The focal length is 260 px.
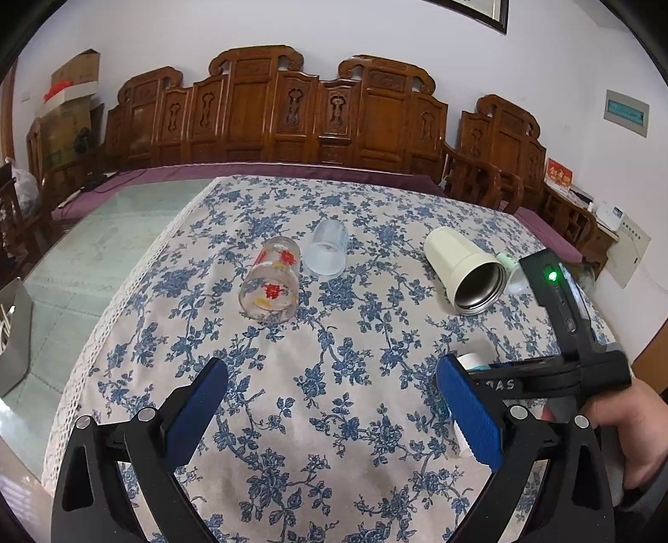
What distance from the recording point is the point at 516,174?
4.175 feet

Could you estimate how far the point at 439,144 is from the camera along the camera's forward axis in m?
1.23

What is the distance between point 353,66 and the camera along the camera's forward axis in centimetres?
104.3

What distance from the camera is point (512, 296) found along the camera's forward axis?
1.277ft

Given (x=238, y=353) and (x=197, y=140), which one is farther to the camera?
(x=197, y=140)

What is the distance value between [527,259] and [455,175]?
3.645 feet

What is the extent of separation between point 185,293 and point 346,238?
24.0 cm

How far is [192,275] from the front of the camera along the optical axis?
0.33 m

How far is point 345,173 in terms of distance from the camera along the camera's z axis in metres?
1.14

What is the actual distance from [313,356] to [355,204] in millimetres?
412

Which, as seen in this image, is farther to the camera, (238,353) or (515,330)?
(515,330)

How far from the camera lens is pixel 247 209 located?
1.666 ft

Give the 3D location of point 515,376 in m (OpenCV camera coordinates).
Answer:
(0.119, 0.067, 0.130)

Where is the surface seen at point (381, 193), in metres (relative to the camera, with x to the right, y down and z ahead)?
(0.127, -0.213, 0.679)

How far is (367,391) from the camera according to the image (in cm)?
23.4

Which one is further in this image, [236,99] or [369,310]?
[236,99]

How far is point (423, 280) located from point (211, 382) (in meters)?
0.35
